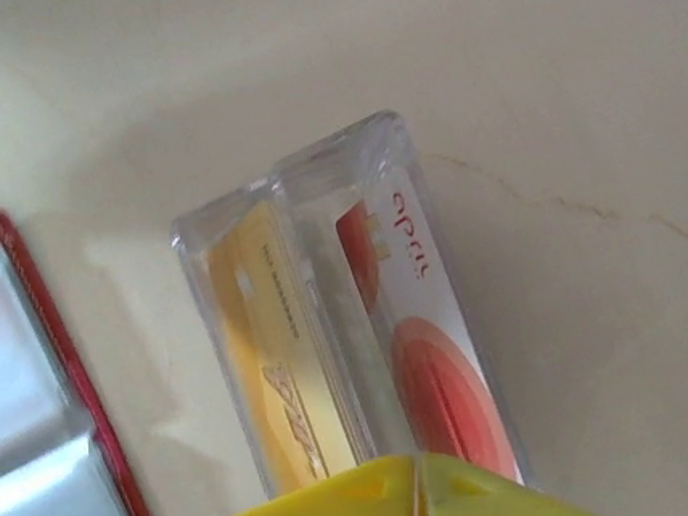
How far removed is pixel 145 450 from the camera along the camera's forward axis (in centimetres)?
21.5

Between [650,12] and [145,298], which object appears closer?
[650,12]

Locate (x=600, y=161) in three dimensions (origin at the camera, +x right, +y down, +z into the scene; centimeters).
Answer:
(7.7, -2.9, 18.2)

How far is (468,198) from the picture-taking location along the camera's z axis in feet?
0.627

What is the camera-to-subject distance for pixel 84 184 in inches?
8.71

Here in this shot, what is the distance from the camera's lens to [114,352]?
218mm

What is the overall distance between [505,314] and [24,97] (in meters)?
0.178

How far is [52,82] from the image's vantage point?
0.225 meters

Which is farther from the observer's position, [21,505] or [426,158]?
[21,505]

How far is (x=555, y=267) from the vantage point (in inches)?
7.27

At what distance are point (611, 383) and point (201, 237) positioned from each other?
0.135 m

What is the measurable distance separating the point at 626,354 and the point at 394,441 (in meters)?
0.074

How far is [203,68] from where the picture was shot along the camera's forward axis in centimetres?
21.2

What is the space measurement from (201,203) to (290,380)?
74 millimetres

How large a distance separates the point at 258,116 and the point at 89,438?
118 millimetres

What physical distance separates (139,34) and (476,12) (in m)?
0.112

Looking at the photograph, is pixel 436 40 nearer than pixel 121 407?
Yes

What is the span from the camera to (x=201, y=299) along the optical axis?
20.9 cm

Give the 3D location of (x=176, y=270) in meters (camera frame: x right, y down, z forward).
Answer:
(-0.054, 0.004, 0.214)

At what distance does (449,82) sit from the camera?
0.193 m

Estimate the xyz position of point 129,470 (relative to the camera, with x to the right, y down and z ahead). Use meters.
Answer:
(-0.071, 0.070, 0.216)
